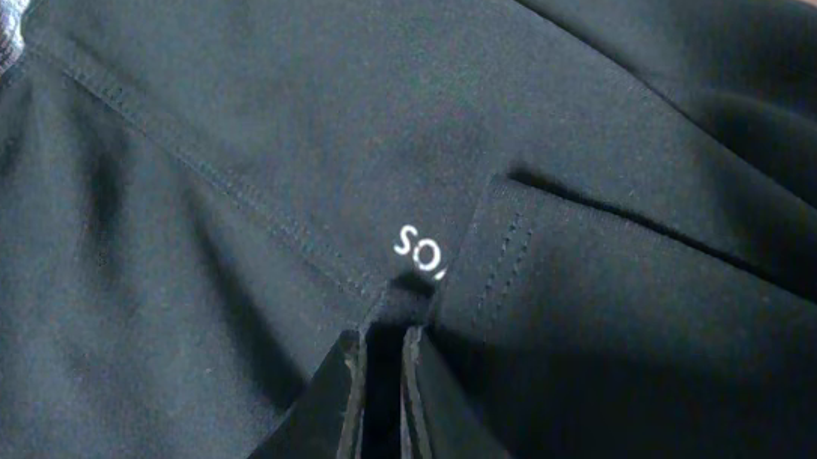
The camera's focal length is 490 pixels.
- Project the fingertip-to-black cloth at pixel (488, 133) vector onto the approach axis: how long is it in centimeters? Return JSON.
- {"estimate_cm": 3.1}
- Up or down, going by the wrist camera, to point the end effector at the black cloth? Return JSON.
- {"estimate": "up"}
- In this wrist-cam shot, is the black cloth on the left or the right side of the fingers? Return JSON.
- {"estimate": "right"}
